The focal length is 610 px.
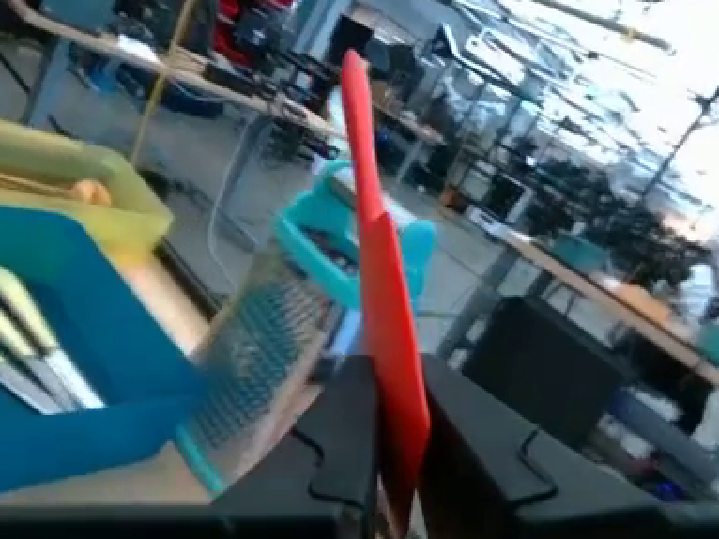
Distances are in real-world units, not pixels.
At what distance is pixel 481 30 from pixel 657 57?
1.232 metres

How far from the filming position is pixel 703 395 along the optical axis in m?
2.411

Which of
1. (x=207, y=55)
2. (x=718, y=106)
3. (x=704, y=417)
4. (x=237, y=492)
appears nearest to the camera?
(x=237, y=492)

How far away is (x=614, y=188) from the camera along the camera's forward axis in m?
3.935

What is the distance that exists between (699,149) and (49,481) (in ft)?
13.752

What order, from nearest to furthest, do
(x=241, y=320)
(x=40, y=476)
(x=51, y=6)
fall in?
(x=40, y=476) → (x=241, y=320) → (x=51, y=6)

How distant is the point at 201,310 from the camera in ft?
2.204

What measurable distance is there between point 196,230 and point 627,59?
3035mm

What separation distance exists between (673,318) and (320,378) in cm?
222.5

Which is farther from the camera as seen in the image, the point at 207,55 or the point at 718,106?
the point at 718,106

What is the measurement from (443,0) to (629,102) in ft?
5.255

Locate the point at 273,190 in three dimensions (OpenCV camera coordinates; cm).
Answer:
(-56.4, -50.8, 391.6)

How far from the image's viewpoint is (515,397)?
239.4 centimetres

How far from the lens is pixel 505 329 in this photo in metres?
2.398

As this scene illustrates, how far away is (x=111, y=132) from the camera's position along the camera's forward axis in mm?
3199

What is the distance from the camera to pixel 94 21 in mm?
2124

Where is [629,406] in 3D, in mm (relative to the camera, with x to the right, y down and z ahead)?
(1081, 551, 2477)

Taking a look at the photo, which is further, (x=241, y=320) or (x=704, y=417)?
(x=704, y=417)

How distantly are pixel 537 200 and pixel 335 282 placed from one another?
12.884 ft

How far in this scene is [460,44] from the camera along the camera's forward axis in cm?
461.1

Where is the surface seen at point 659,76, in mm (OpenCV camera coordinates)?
(1911, -1234, 3967)

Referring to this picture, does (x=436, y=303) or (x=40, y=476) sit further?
(x=436, y=303)

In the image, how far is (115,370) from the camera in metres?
0.491
